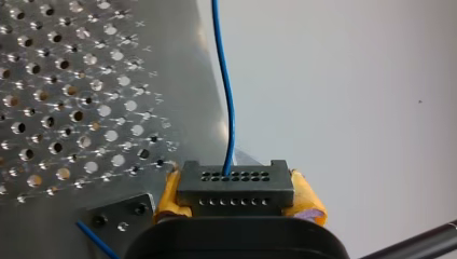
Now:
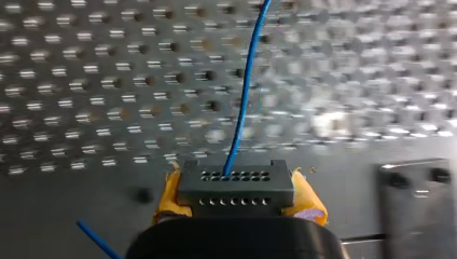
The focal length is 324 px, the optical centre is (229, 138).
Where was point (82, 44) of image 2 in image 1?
out of view
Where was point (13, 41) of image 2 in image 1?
out of view
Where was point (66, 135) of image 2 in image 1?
out of view
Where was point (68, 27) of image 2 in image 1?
out of view
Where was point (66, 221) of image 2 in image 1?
out of view
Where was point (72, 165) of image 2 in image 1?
out of view
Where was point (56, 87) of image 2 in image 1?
out of view
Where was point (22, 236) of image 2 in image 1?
out of view
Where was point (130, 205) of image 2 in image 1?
out of view
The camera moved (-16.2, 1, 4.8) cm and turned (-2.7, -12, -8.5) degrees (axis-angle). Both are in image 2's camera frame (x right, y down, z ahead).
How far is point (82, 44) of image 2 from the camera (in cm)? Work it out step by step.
Match in image 1: out of view, so can't triangulate
Depth: about 20.3 cm
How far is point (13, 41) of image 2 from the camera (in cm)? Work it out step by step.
Match in image 1: out of view, so can't triangulate
Depth: about 20.1 cm
